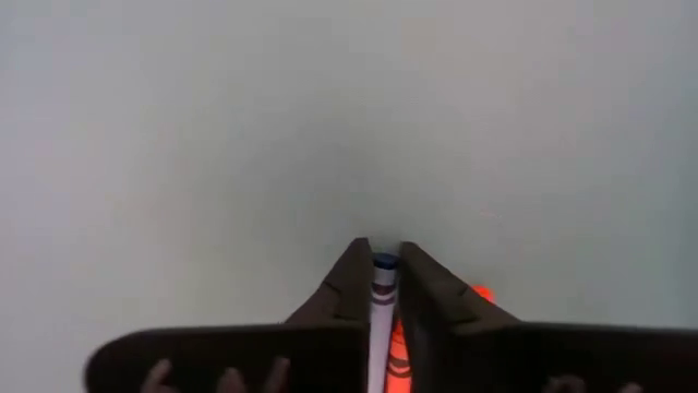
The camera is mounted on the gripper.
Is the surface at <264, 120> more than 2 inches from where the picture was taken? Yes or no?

Yes.

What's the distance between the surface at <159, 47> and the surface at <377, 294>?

4 inches.

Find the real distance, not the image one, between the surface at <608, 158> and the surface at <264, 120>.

4 inches.

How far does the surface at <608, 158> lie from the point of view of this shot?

4 inches.

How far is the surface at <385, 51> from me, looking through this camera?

4 inches.

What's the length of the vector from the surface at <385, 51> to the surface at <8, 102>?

5 inches.

